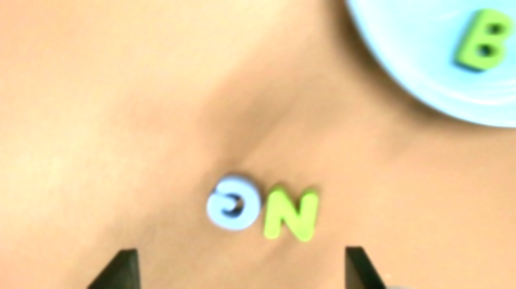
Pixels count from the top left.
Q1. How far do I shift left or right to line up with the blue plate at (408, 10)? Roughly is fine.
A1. 0.09 m to the right

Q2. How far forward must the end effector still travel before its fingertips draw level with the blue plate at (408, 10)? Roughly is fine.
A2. 0.04 m

